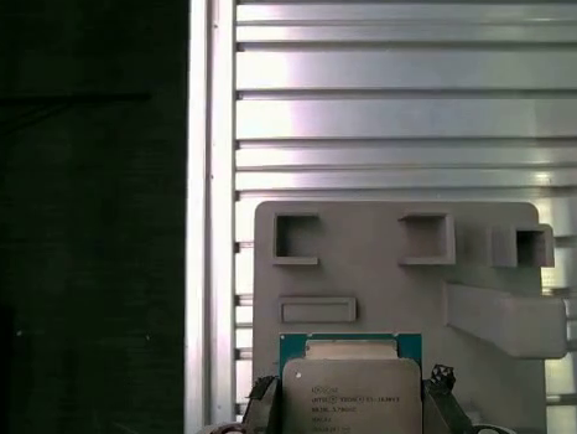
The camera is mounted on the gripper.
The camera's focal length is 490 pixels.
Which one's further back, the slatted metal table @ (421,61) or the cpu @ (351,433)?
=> The slatted metal table is more distant.
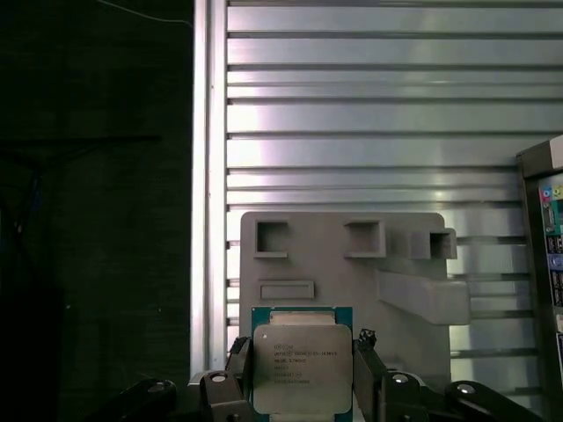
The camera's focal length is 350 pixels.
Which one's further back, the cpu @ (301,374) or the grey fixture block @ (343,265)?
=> The grey fixture block is more distant.
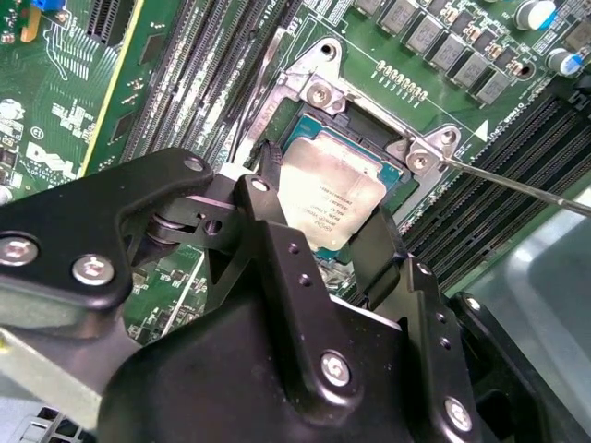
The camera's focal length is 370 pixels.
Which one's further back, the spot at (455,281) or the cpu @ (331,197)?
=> The spot at (455,281) is more distant.
